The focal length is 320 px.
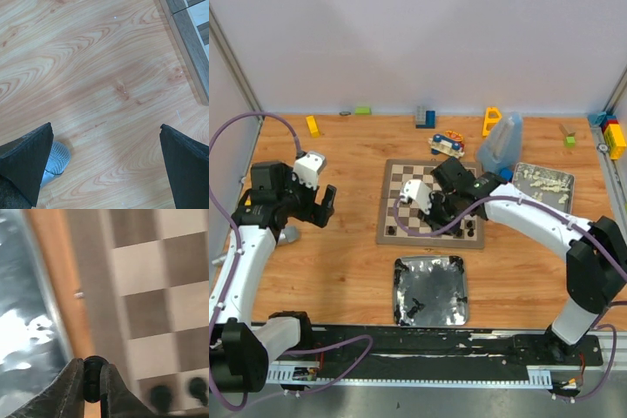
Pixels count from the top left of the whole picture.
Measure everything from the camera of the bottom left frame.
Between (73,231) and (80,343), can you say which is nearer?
(73,231)

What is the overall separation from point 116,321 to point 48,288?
0.06 metres

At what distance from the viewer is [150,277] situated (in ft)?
0.68

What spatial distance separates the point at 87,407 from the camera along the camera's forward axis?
0.411 feet

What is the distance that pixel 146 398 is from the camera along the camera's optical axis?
23.1cm

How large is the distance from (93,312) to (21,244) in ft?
0.23

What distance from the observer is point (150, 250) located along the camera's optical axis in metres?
0.20

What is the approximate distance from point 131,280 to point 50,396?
12.4cm

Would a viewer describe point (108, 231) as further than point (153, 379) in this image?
No

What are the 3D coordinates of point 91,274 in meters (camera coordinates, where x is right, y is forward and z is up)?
(-0.008, 0.209, 0.025)

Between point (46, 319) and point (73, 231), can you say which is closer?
point (73, 231)

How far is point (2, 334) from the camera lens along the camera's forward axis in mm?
242

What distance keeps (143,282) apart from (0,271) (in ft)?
0.33

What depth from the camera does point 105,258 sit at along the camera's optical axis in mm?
206

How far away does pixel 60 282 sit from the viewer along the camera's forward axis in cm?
23.4

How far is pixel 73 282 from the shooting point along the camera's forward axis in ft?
0.77

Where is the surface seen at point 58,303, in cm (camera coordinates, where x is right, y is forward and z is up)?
(-3.4, 23.8, 0.7)
